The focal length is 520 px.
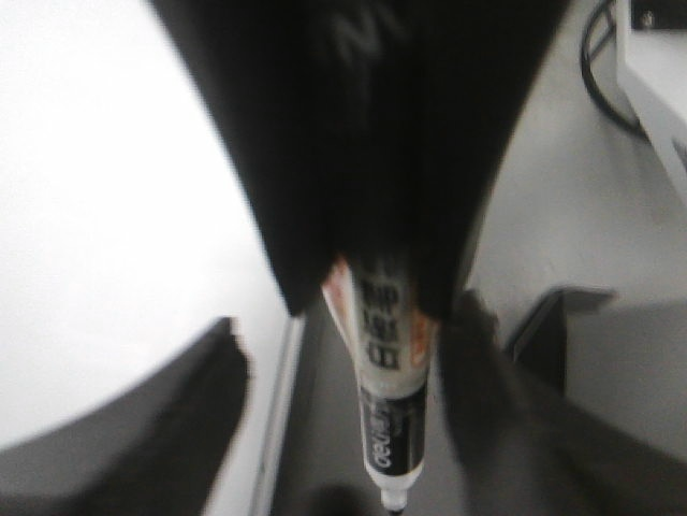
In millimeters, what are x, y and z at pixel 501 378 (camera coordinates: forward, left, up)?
(86, -26, -23)

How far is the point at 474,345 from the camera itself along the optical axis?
97 mm

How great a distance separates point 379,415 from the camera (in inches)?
4.07

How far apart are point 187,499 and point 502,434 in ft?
0.184

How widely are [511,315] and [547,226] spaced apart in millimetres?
218

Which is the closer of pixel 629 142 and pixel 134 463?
pixel 134 463

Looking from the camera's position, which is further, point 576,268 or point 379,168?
point 576,268

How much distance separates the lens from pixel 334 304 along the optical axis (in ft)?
0.290

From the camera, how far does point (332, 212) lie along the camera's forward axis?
7.0 centimetres

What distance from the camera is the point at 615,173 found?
1171 mm

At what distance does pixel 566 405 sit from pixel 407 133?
0.162 ft

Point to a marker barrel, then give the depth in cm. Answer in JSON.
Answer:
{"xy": [388, 398], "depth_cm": 9.8}

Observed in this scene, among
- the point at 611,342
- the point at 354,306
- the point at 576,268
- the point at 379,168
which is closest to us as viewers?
the point at 379,168

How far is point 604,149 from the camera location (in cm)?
119.7

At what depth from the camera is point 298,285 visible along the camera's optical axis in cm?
7.6

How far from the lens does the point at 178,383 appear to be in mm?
93

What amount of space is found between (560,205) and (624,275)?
19.5 cm

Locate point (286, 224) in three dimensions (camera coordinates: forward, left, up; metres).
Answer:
(0.068, 0.008, 0.001)
